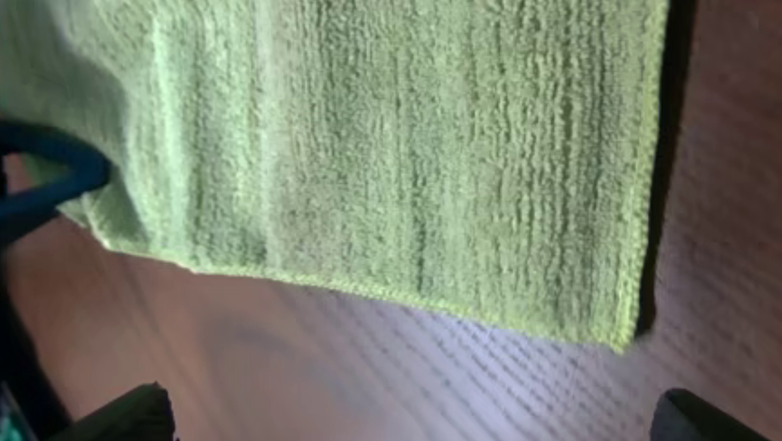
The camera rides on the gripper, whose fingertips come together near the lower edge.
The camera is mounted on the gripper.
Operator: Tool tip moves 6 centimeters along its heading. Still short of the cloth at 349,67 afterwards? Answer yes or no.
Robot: yes
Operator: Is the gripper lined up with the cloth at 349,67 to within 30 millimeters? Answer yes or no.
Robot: no
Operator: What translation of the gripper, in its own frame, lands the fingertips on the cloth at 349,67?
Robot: 1.8 centimeters to the left, 3.8 centimeters up, 11.0 centimeters forward
